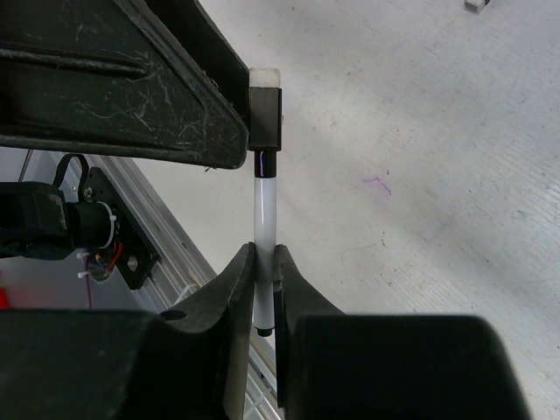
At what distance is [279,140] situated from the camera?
0.129 meters

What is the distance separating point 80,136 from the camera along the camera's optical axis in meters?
0.098

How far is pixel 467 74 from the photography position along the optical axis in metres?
0.247

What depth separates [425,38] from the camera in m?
0.263

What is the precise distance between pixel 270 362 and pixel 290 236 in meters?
0.130

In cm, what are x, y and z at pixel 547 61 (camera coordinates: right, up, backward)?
(17.4, 10.0, -22.1)

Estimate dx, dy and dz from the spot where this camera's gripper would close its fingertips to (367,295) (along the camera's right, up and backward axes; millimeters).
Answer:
(80, -51, -137)

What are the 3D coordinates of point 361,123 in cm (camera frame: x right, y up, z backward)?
(6.9, 7.8, -29.1)

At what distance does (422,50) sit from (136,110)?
24.7 cm

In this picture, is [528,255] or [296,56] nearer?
[528,255]

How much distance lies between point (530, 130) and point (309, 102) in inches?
6.90

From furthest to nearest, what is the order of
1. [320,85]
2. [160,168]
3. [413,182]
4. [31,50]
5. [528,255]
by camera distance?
1. [160,168]
2. [320,85]
3. [413,182]
4. [528,255]
5. [31,50]

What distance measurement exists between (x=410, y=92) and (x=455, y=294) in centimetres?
15.8

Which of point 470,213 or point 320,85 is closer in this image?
point 470,213

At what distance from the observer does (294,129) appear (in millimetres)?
328

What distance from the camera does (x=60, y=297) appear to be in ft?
1.915

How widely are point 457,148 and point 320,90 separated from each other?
12.9cm

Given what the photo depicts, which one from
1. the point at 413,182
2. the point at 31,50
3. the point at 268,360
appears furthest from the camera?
the point at 268,360

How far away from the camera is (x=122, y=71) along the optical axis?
93 millimetres

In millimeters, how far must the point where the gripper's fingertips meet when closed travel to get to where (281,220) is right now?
186

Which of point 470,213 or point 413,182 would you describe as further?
point 413,182

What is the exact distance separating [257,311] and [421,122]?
20.1 cm

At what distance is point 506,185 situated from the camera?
9.18 inches

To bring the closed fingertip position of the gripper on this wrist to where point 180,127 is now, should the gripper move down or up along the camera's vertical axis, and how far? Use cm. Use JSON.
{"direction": "up", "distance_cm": 4.1}

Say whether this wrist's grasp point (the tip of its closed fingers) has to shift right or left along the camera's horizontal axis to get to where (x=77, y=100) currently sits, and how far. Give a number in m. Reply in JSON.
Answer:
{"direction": "left", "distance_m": 0.051}

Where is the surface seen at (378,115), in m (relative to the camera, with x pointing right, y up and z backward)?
(0.081, 0.083, -0.283)

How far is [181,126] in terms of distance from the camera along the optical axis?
97 millimetres
